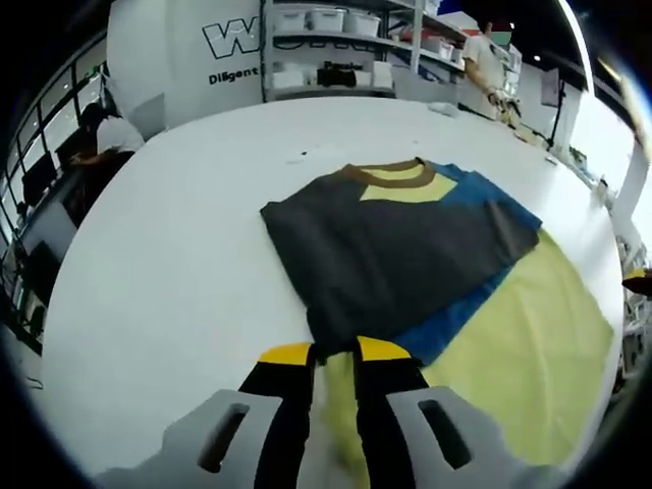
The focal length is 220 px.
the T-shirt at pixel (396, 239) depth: 18 cm.
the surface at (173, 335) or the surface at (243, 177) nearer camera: The surface at (173, 335).
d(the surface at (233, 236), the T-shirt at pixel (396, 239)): 15 cm.
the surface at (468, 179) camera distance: 27 cm.
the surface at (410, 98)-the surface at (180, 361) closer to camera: The surface at (180, 361).
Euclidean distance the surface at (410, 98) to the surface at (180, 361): 178 cm.
